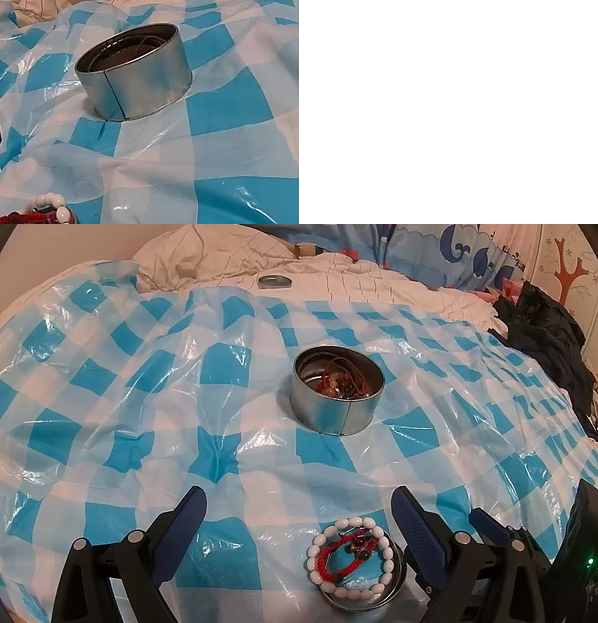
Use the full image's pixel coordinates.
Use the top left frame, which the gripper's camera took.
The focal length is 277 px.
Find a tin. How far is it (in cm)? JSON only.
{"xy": [136, 71], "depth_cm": 20.3}
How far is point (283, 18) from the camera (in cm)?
27.4
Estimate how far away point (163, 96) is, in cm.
22.4
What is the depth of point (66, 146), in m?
0.192
